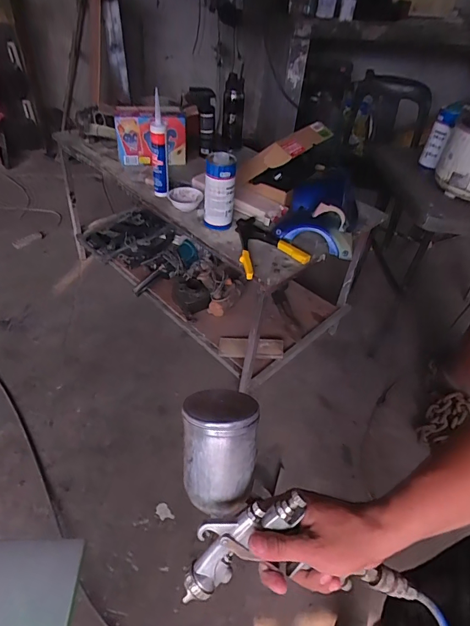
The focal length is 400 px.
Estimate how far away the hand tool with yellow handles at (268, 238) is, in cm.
115.0
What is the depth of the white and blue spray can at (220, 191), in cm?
116.0
